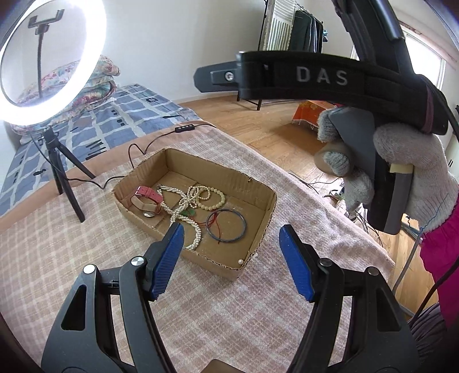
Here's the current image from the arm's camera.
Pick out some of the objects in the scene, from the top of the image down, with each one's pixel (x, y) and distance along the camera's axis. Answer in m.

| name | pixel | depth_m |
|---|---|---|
| pearl necklace | [192, 199] | 0.332 |
| cardboard box | [256, 201] | 0.340 |
| red strap watch | [149, 210] | 0.293 |

